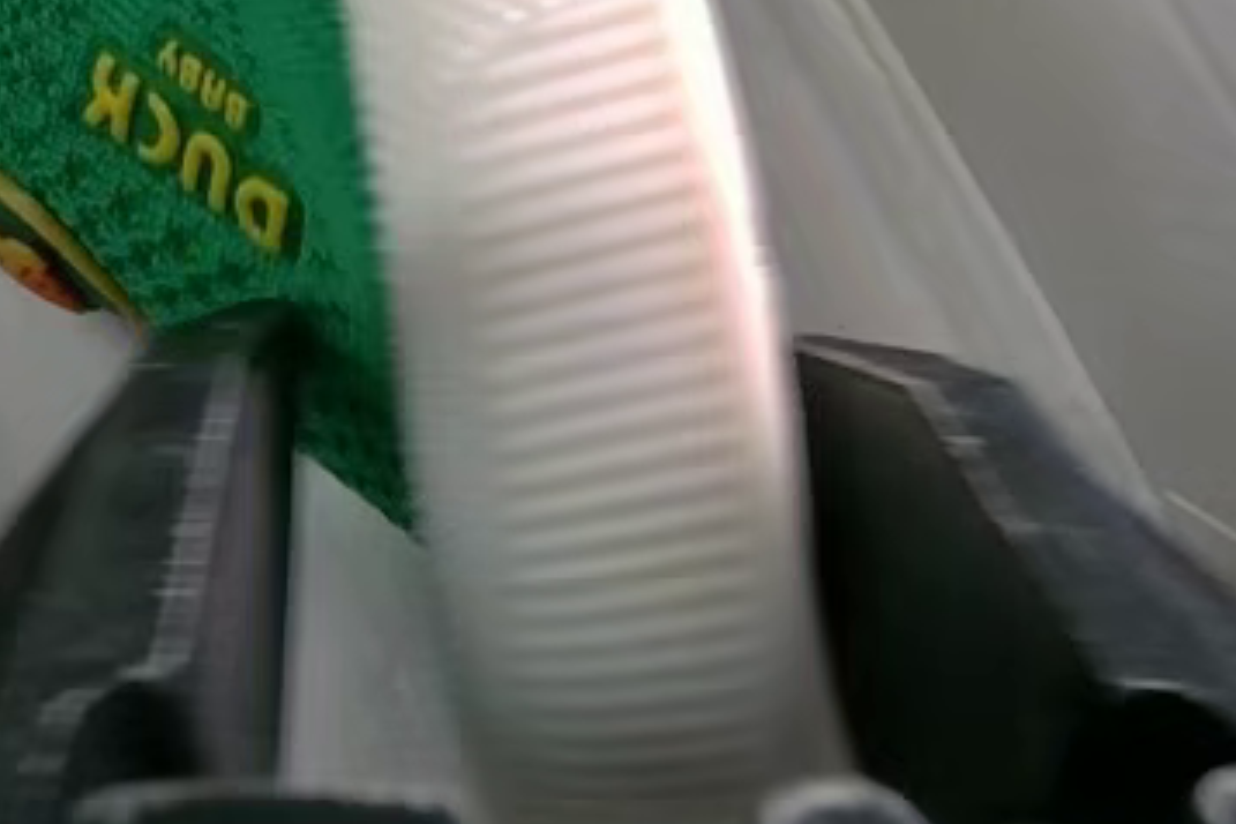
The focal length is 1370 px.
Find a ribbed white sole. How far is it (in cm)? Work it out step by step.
Position in the image: (593, 361)
Edges: (375, 188), (733, 107)
Span in pixels = sqrt((733 - 375)**2 + (188 - 107)**2) = 367 px
Physical span ~ 2.0 cm
Distance from the camera = focal length * physical span / span in pixels = 1370 * 2.0 / 367 = 7.5 cm
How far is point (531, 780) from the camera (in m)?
0.08
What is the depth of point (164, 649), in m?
0.06
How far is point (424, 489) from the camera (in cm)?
7.8
